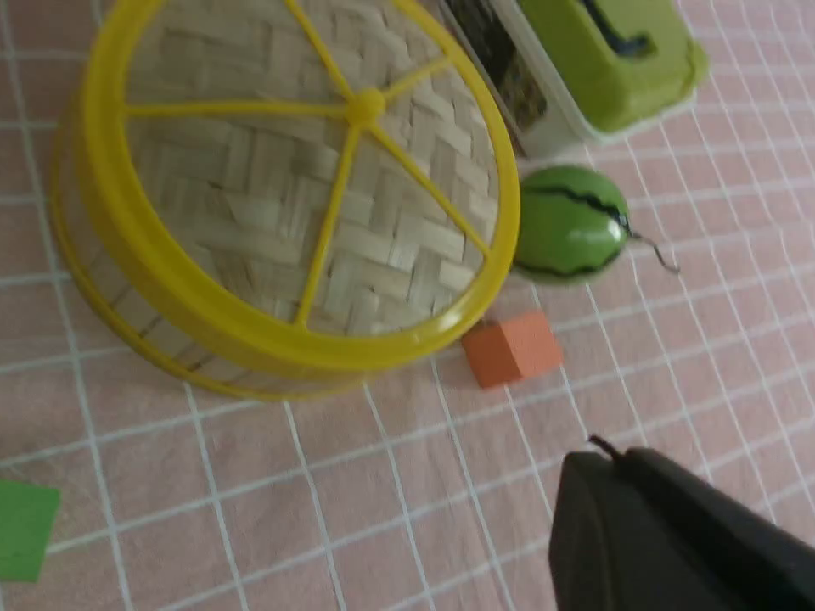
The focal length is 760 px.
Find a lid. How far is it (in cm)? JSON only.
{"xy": [307, 187], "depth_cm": 31.8}
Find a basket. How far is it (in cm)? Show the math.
Location: (103, 289)
Opposite edges: (48, 200), (519, 200)
Apparent span = 519 - 48 = 471 px
Actual span ≈ 22.5 cm
Depth = focal length · actual span / apparent span = 760 · 22.5 / 471 = 36.3 cm
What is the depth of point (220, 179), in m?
0.306
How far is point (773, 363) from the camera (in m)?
0.600
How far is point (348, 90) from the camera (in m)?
0.342
